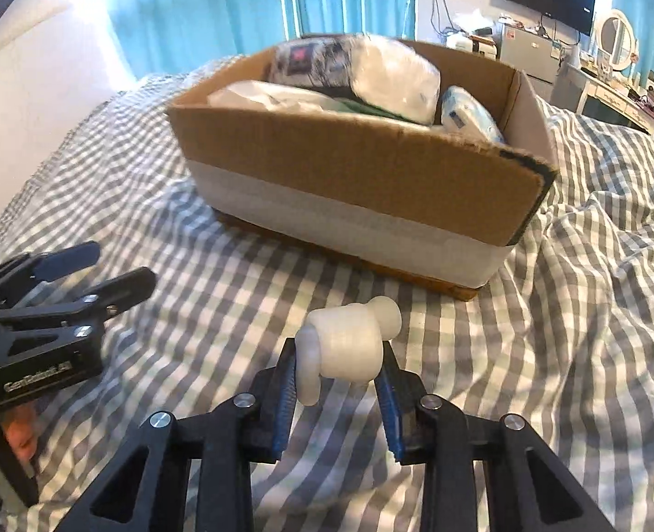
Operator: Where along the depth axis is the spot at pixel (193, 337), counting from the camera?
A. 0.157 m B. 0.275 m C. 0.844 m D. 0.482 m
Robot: A.
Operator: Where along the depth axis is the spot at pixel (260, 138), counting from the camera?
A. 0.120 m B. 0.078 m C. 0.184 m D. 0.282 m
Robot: A.
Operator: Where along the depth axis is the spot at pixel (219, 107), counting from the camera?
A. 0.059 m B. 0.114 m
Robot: B.
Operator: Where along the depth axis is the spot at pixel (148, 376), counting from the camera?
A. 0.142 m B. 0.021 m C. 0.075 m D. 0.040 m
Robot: A.
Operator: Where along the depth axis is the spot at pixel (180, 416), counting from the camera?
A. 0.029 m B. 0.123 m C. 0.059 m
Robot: B.
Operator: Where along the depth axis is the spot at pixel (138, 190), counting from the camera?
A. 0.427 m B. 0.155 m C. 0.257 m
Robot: C.
